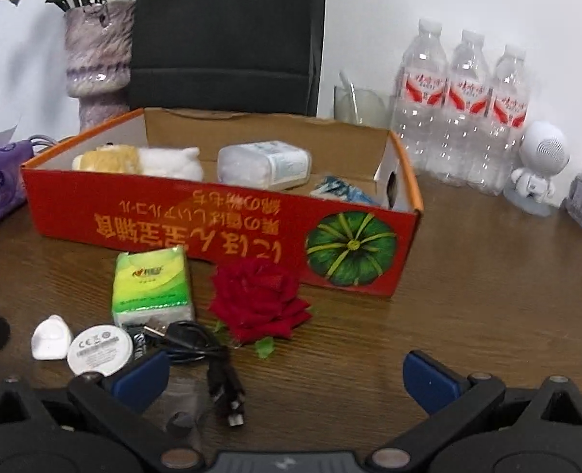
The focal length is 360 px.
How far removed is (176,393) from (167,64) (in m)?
0.42

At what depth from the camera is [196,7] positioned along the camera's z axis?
0.38 metres

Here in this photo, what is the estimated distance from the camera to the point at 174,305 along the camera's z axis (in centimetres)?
19.9

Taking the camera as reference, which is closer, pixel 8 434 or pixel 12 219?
pixel 8 434

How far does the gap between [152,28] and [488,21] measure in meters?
0.47

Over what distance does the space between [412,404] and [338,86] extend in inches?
16.63

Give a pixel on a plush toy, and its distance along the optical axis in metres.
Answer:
[141, 161], 0.321 metres

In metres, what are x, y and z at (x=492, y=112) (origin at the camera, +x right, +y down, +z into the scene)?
(0.273, -0.175, 0.417)

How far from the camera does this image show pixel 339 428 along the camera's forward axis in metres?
0.16

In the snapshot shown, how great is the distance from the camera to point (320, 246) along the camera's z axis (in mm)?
235

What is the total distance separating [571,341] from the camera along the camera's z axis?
217 millimetres

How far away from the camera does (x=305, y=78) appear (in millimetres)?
393

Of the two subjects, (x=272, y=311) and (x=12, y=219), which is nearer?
(x=272, y=311)

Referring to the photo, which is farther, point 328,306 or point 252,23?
point 252,23

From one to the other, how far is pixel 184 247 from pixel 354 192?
0.18 m

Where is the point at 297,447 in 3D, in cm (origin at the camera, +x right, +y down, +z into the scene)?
(0.3, 9.8, 14.8)

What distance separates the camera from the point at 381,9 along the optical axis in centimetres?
42.9

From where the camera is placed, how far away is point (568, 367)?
0.19 metres
